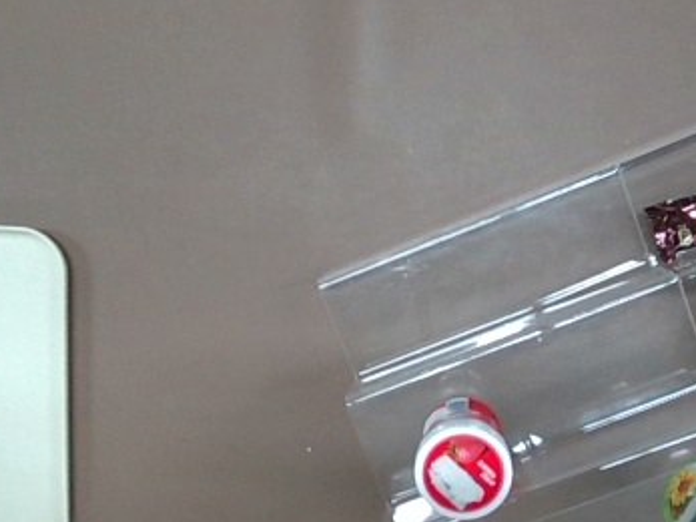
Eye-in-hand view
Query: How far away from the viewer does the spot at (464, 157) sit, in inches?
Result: 22.3
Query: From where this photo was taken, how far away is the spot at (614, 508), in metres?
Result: 0.511
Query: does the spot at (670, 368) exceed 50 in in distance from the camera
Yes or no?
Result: no
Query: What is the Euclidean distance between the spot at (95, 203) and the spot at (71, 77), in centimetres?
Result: 9.0
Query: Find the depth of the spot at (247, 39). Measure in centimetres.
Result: 58.9
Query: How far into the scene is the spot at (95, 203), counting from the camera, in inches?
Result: 24.2
